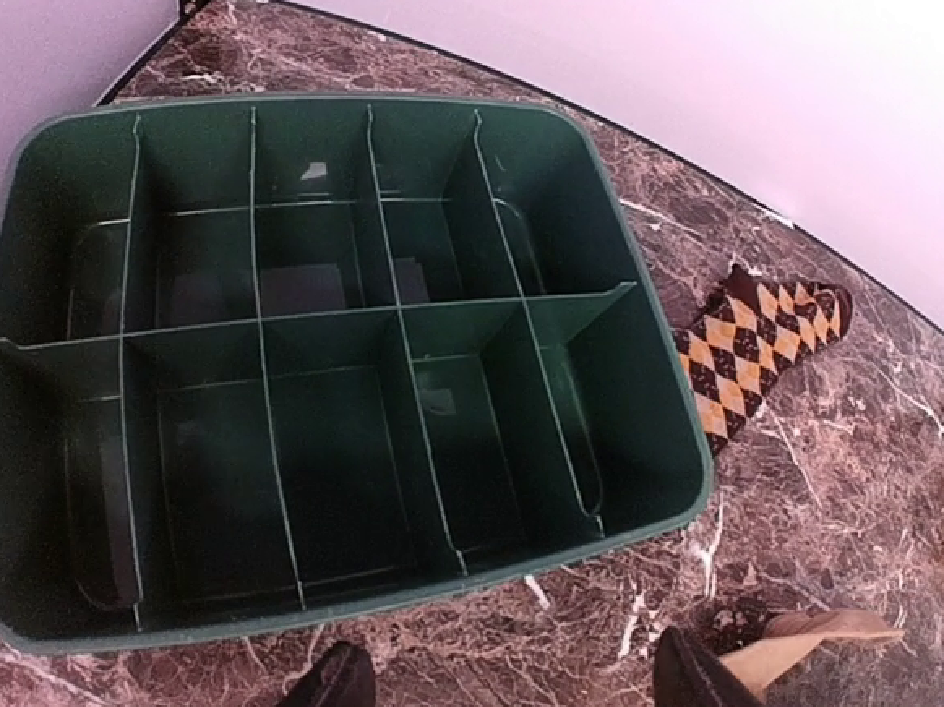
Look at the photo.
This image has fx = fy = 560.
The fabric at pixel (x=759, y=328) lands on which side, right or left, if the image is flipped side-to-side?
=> left
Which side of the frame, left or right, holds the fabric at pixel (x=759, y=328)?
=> right
